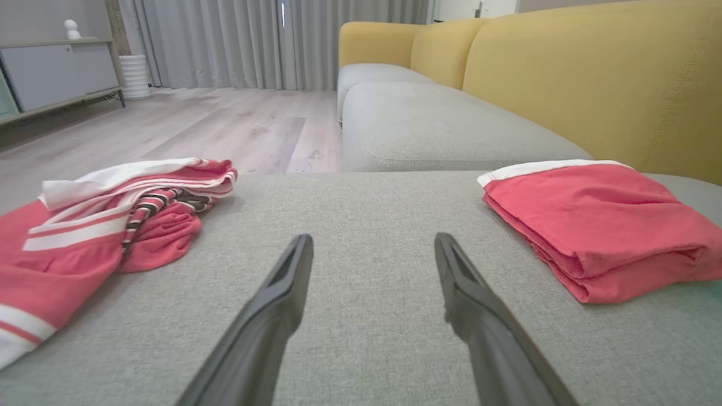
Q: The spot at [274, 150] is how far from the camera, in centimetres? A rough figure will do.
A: 167
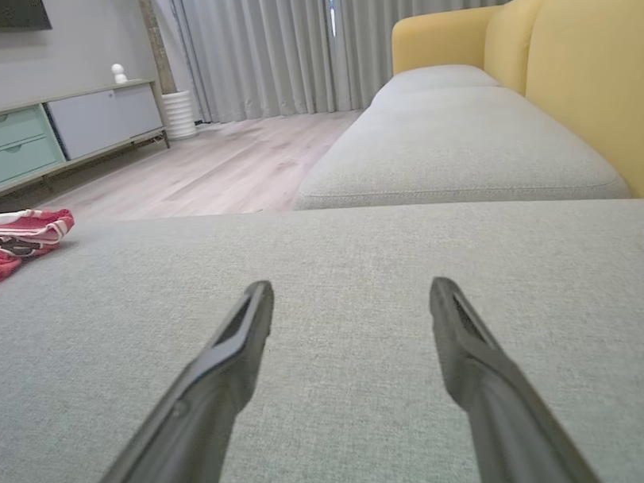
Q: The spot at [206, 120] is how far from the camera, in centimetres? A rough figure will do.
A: 410
